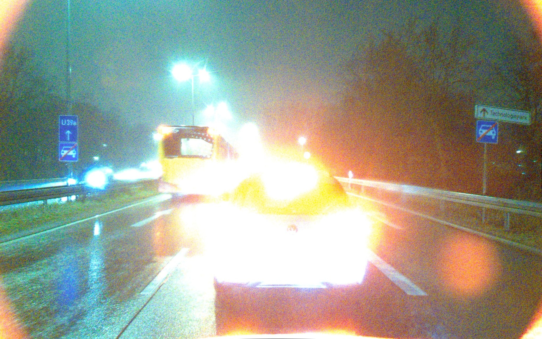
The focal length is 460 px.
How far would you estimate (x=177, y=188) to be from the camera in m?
18.6

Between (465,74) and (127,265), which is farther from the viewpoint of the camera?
(465,74)

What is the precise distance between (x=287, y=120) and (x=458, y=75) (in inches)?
936

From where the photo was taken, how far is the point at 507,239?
9882mm

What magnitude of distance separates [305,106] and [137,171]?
216 feet

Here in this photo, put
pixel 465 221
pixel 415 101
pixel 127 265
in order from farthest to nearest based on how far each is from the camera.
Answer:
1. pixel 415 101
2. pixel 465 221
3. pixel 127 265

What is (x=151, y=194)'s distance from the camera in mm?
23223

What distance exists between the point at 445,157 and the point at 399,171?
10340 millimetres

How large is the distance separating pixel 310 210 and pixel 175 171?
47.9ft

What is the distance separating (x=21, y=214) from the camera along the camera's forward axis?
12.0 metres

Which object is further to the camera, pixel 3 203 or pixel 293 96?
pixel 3 203

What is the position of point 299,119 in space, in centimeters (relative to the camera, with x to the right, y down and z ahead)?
(26, -47, 482)

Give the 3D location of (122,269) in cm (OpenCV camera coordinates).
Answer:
(-226, 144, 672)

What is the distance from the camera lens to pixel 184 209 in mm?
18626

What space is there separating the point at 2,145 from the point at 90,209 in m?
24.1

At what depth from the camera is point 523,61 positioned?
22.7m

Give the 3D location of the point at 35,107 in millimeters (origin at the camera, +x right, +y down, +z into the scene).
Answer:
(-8055, -1890, 15319)

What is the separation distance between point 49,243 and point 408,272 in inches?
266

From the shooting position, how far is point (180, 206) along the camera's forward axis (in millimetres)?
18558

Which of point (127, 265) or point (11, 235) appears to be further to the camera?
point (11, 235)

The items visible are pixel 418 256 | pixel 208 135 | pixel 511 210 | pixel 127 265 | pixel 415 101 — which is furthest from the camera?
pixel 415 101

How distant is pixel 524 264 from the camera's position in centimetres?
737

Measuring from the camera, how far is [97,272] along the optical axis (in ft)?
22.0
